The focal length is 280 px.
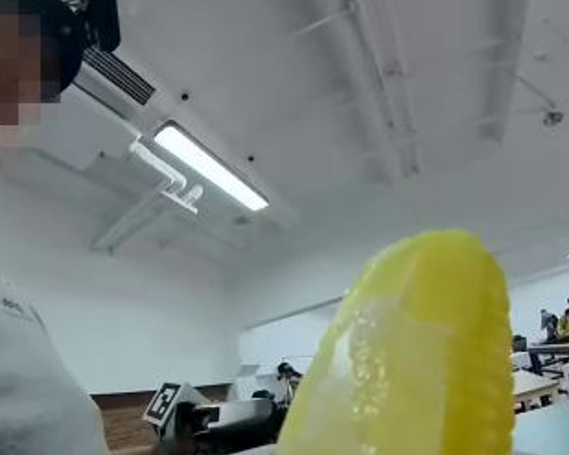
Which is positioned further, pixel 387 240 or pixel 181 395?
pixel 387 240

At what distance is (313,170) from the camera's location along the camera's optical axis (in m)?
3.259

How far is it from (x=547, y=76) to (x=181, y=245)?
468.6 cm

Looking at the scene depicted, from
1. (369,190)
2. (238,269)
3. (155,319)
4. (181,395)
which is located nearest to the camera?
(181,395)

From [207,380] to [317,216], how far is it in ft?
8.067

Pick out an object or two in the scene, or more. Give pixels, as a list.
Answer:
- corn cob [391, 415]

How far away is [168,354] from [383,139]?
10.376 feet

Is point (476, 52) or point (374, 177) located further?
point (374, 177)

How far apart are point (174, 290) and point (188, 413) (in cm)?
335.2

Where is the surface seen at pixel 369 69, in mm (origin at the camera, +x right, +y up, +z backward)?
(577, 1287, -2125)

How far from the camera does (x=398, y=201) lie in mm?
3239

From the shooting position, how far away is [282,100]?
250.2 centimetres

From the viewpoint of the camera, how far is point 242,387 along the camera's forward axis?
339.4 cm

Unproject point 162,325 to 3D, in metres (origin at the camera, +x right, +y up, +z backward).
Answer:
(-1.382, -0.984, -3.033)

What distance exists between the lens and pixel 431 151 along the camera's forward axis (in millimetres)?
3190

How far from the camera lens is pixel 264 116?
2610 mm

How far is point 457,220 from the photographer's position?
277.8 cm

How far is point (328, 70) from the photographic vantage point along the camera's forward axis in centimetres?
229.3
